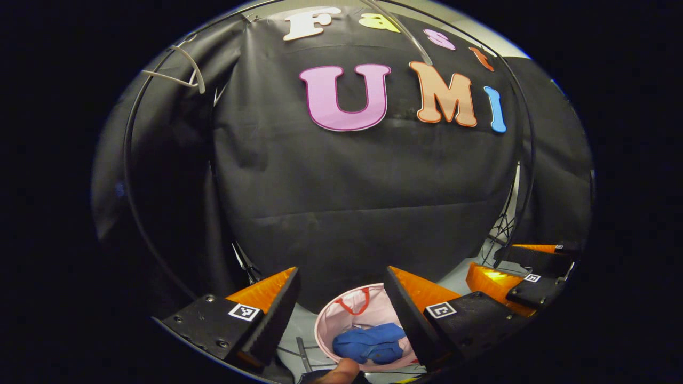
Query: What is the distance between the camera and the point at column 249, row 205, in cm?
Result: 51.1
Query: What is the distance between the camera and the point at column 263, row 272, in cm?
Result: 59.1
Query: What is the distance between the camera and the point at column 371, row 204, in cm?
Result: 55.3
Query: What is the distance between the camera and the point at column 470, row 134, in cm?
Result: 49.1
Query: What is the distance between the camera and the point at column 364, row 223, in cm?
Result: 56.4
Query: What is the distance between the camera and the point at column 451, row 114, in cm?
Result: 45.9
